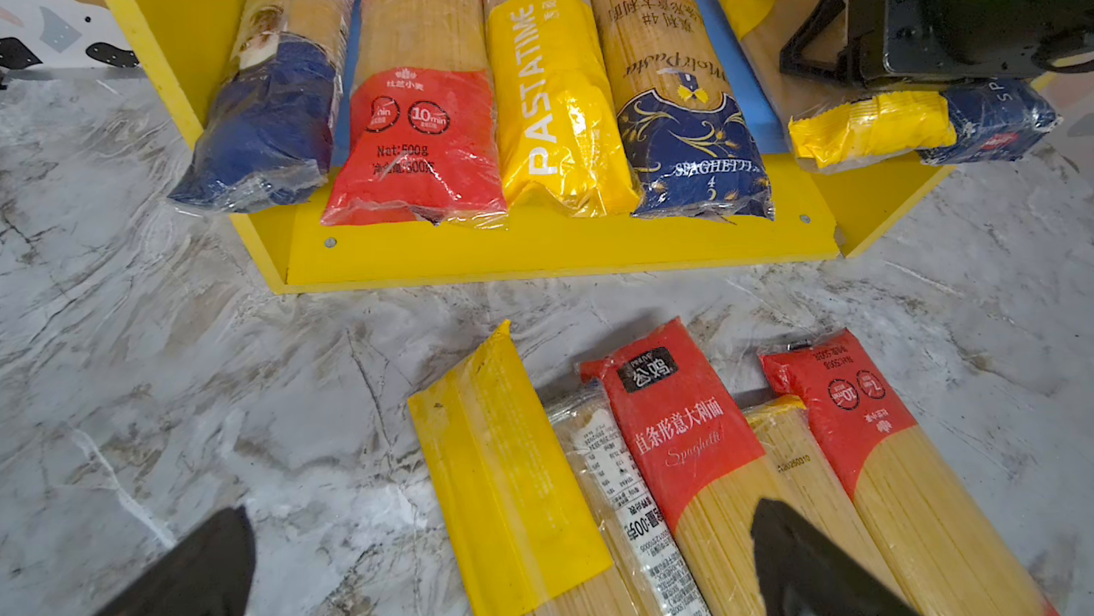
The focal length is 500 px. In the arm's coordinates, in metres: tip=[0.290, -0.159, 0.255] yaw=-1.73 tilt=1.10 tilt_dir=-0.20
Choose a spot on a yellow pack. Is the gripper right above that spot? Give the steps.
Yellow pack: pixel (864, 126)
Going straight down, the gripper lands at: (463, 614)
Error right in the picture ~ 0.205 m
Error up in the picture ~ 0.199 m
Picture right, in the arm's axes = (cos(yaw), sin(yaw)) = (cos(-1.73), sin(-1.73)) = (-0.159, -0.987)
Picture up, in the arm's axes = (-sin(yaw), cos(yaw)) = (0.987, -0.159)
Move = error right * picture right + error up * picture up = 0.205 * (-0.159, -0.987) + 0.199 * (0.987, -0.159) = (0.164, -0.234) m
New position = tip + move = (0.290, -0.159) + (0.164, -0.234) = (0.454, -0.393) m
Distance to move = sqrt(0.164**2 + (-0.234)**2) = 0.286 m
Lined up (within 0.02 m)? 0.286 >= 0.02, so no
